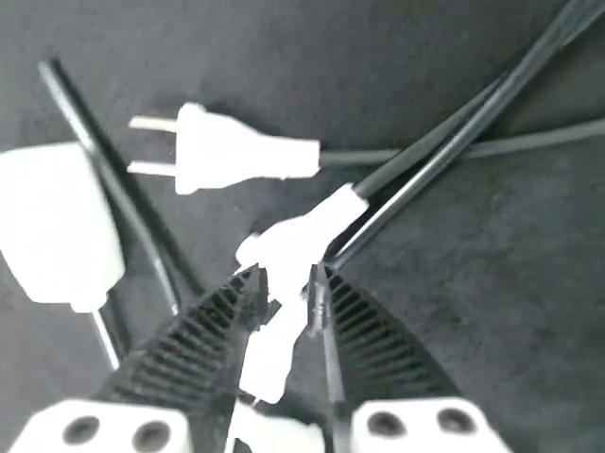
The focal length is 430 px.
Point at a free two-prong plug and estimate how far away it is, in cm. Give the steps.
Location: (227, 151)
Edge pixels: (217, 113), (227, 186)
Span in pixels = sqrt((227 - 217)^2 + (186 - 113)^2) = 74 px
Real span: about 2.2 cm
Distance from the camera = focal length * real span / span in pixels = 430 * 2.2 / 74 = 12.8 cm
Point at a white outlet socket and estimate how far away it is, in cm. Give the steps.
Location: (54, 226)
Edge pixels: (46, 146), (68, 303)
Span in pixels = sqrt((68 - 46)^2 + (303 - 146)^2) = 159 px
Real span: about 5.3 cm
Distance from the camera = focal length * real span / span in pixels = 430 * 5.3 / 159 = 14.3 cm
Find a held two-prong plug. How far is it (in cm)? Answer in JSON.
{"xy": [288, 247], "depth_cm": 13.0}
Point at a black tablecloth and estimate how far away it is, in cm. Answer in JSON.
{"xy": [492, 283], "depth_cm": 12.9}
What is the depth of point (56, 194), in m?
0.134
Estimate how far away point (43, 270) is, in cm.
14.0
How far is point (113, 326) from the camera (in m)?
0.166
